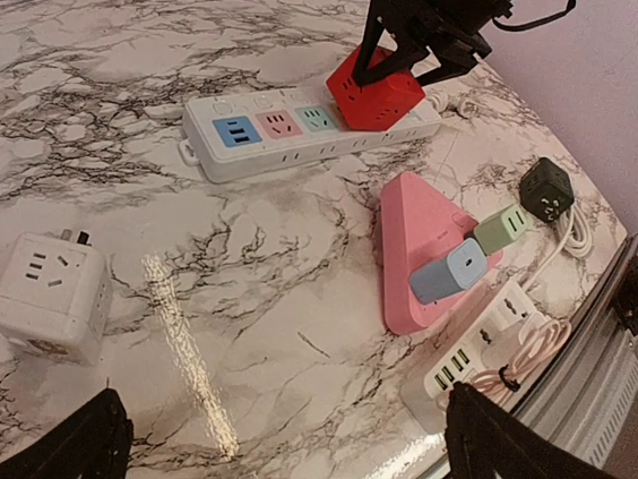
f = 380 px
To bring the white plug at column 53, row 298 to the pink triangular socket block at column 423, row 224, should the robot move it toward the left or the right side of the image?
Right

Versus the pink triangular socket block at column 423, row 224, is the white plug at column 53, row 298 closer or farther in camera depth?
Closer

